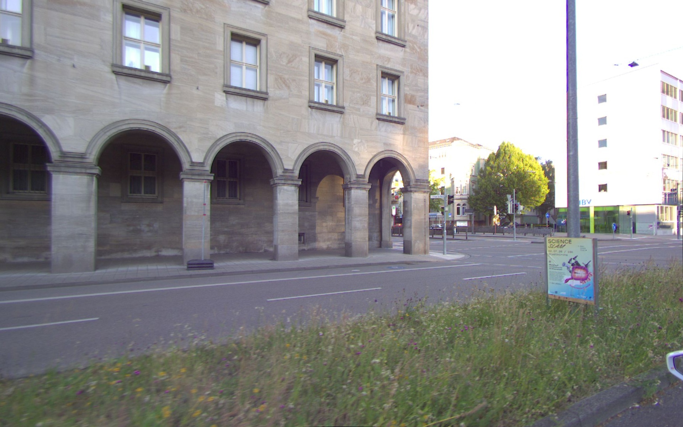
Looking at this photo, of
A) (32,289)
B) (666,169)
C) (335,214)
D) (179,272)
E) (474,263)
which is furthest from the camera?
(666,169)

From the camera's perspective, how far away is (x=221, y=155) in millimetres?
17028

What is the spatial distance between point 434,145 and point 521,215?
2527cm

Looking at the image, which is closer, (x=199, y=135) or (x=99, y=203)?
(x=199, y=135)

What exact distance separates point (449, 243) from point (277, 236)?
16.1 m

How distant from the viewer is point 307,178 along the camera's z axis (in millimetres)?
19100

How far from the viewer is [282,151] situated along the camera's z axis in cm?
1478

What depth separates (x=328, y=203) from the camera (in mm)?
19744

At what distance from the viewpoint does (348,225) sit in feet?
54.6

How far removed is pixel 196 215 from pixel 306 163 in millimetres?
7412

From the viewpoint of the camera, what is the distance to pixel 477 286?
8689 mm

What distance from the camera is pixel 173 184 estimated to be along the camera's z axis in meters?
15.8

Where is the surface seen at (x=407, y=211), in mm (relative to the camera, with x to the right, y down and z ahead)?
(3329, -228, 18333)

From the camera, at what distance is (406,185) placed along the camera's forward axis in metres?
18.3

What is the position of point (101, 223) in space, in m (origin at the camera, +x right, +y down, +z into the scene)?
(-10.03, 0.30, 14.51)

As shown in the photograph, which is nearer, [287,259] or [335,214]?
[287,259]

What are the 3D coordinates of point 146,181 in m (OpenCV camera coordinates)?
(-8.77, -1.46, 15.53)

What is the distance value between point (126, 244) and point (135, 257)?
1.06m

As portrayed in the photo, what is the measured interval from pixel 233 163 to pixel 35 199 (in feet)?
25.3

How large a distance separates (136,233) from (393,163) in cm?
1257

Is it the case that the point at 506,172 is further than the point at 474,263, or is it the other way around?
the point at 506,172

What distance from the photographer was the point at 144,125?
12266mm

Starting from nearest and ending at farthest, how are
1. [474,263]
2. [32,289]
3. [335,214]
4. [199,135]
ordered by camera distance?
[32,289] < [199,135] < [474,263] < [335,214]
